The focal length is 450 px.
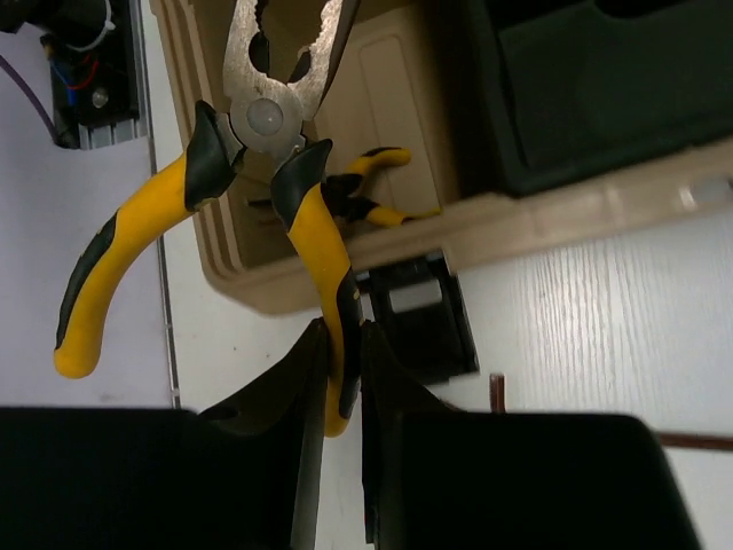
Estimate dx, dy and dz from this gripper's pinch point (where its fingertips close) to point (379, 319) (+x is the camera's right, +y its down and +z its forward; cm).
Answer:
(1.3, 0.4, 9.4)

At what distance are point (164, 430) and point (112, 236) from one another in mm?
106

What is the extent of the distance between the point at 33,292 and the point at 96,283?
18.09 inches

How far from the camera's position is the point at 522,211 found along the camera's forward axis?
0.18 meters

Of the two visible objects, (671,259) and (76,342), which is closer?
(76,342)

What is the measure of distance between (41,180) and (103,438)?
57.1 cm

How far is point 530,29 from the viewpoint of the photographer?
0.21 metres

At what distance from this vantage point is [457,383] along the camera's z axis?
1.189 feet

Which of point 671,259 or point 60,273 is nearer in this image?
point 671,259

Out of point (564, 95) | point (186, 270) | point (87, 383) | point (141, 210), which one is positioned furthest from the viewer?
point (87, 383)

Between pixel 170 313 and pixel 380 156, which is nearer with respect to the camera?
pixel 380 156

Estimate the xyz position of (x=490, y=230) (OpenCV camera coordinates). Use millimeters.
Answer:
(51, -21, 186)

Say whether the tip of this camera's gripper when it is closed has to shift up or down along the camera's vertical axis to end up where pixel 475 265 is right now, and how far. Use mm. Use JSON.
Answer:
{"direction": "up", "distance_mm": 24}

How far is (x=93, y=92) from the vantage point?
17.65 inches

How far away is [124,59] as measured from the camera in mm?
437

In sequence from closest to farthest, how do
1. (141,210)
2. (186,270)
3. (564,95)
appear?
(141,210) < (564,95) < (186,270)

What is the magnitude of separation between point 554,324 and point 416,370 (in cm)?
16.1

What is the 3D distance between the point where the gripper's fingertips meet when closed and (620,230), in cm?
11.3

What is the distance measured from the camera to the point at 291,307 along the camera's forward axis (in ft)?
0.70

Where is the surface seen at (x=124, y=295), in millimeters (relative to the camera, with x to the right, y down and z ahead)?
(-246, 13, 452)

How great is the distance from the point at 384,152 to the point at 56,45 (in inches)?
14.31

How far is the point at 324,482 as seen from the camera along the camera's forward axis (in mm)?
397

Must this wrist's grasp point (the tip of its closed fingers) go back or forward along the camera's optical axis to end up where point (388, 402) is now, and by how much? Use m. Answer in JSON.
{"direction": "back", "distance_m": 0.068}

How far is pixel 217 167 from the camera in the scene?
0.11m

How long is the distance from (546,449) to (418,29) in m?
0.40

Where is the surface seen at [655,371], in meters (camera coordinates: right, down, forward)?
(0.209, 0.065, 0.322)

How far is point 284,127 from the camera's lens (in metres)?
0.11
